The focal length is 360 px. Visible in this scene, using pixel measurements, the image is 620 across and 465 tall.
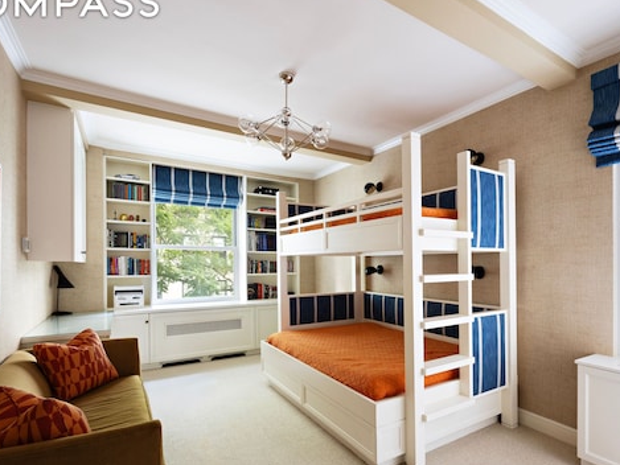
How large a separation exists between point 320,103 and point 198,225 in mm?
2749

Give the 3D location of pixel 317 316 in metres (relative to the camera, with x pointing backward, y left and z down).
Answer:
(-4.01, -0.11, 0.95)

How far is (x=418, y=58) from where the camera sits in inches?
95.9

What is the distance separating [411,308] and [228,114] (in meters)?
2.46

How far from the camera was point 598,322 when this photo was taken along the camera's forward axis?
214cm

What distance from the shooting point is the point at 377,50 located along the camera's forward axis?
2360 millimetres

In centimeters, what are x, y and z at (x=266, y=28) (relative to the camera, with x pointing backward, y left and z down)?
(-217, 24, -119)

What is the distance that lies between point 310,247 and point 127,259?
8.59 feet

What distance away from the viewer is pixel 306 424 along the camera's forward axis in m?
2.73

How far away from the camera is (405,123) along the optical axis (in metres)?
3.56

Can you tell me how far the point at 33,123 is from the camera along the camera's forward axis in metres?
3.01

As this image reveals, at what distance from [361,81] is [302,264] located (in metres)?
3.40

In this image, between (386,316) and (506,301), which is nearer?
(506,301)

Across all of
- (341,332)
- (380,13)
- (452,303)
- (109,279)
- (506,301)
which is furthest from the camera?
(109,279)

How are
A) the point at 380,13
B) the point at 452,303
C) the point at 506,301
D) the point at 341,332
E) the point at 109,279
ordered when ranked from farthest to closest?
the point at 109,279 → the point at 341,332 → the point at 452,303 → the point at 506,301 → the point at 380,13

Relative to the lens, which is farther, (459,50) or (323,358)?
(323,358)

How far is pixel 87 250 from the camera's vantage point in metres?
4.40

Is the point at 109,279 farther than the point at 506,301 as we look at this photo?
Yes

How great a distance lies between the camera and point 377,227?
7.96ft

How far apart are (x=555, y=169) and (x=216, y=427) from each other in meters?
3.17

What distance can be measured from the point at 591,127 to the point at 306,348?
105 inches

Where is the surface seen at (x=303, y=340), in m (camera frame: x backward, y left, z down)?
(-3.34, 0.05, 1.02)

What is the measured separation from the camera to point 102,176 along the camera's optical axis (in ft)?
14.8
